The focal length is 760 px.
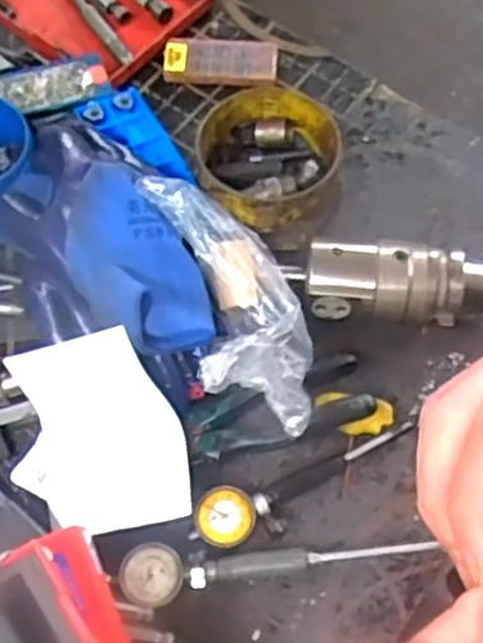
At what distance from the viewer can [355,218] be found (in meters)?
0.62

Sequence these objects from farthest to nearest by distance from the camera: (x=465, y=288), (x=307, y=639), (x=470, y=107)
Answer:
(x=470, y=107) → (x=465, y=288) → (x=307, y=639)

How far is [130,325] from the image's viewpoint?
0.48m

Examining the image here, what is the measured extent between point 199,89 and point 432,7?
1.14 metres

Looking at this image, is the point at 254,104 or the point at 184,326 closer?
the point at 184,326

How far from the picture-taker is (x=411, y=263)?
544 millimetres

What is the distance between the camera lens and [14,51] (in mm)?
681

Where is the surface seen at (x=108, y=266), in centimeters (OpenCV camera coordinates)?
(-8.9, -3.7, 51.4)

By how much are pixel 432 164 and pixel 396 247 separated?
0.423 feet

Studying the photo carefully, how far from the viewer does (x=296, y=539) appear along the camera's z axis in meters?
0.52

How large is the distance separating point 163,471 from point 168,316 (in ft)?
0.34

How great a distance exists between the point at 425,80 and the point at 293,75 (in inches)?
40.75

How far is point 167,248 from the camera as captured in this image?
1.728 feet

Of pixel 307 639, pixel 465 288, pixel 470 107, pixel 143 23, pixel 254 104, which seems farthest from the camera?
pixel 470 107

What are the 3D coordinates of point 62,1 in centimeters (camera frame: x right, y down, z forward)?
(-16.0, -28.6, 70.3)

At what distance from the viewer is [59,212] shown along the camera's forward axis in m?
0.52

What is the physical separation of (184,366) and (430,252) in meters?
0.20

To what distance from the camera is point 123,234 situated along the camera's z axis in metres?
0.52

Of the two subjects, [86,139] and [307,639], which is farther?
[86,139]

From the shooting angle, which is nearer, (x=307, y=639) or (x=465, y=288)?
(x=307, y=639)

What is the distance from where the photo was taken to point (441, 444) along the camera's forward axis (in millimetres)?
233

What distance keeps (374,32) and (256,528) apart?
4.634 ft

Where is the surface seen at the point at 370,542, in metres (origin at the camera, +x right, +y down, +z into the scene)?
(0.090, 0.154, 0.516)
